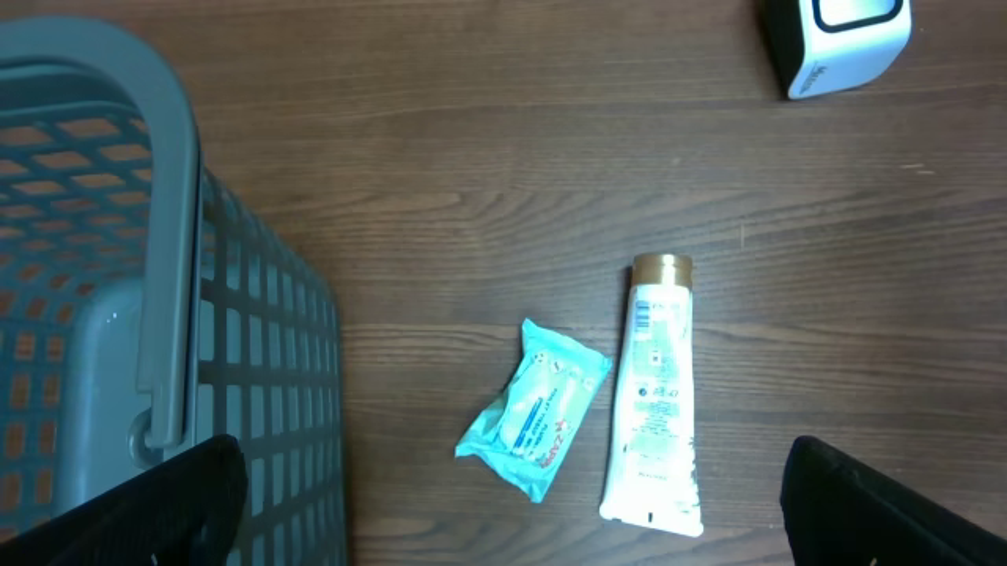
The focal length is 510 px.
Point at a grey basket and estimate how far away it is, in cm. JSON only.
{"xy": [169, 323], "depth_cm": 17.1}
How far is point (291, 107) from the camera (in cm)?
50.7
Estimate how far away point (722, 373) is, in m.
0.428
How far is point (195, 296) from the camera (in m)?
0.182
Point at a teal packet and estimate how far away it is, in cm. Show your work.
Location: (520, 434)
Endpoints: (499, 474), (572, 340)
Span in the image = sqrt((572 - 499)**2 + (474 - 340)**2) = 153 px
Physical span ~ 12.2 cm
Distance from the camera = focal length * physical span / span in the image = 510 * 12.2 / 153 = 40.7 cm
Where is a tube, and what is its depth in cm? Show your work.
Location: (652, 489)
Endpoints: (651, 255), (651, 527)
Span in the image = 527 - 255 = 272 px
Physical span ~ 21.1 cm
Distance from the camera = focal length * physical span / span in the image = 510 * 21.1 / 272 = 39.6 cm
